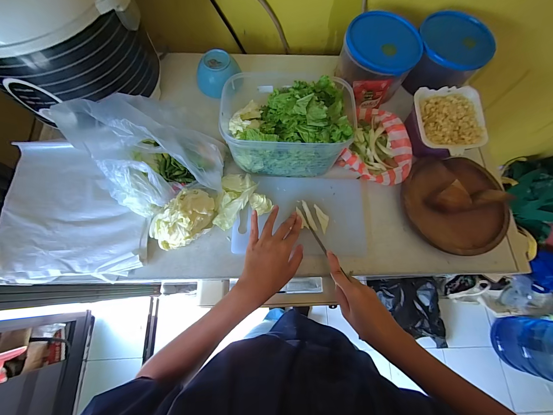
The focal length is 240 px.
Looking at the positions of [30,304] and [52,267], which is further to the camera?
[30,304]

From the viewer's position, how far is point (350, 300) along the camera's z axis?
1.159 feet

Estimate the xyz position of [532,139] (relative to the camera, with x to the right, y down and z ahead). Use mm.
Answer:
(1092, -292, 1027)

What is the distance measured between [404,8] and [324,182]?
0.45 m

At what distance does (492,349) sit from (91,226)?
6.292ft

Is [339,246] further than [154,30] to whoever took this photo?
No

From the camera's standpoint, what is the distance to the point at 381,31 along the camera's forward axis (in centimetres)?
45.4

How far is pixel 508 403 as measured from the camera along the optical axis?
127.8 centimetres

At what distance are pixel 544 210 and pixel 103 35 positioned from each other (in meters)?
1.68

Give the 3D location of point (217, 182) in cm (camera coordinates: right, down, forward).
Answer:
(-10.2, -4.4, 41.8)

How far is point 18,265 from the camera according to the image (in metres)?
0.40

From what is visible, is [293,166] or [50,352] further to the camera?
[50,352]

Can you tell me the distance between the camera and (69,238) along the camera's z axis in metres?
0.42

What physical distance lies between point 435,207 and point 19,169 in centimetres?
76.7

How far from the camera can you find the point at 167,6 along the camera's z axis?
57.6 cm

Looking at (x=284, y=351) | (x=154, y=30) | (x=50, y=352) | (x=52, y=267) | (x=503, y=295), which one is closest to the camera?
(x=284, y=351)

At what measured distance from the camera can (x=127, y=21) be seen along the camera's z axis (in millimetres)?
366

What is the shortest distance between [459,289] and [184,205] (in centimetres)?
157.1

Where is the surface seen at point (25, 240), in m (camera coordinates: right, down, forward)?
(-0.429, 0.056, 0.411)

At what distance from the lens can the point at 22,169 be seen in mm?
449

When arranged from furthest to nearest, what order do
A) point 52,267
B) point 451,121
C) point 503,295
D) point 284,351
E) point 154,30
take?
point 503,295, point 154,30, point 451,121, point 52,267, point 284,351

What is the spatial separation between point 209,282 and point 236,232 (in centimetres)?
10.0

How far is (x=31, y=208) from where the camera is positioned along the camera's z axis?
1.426ft
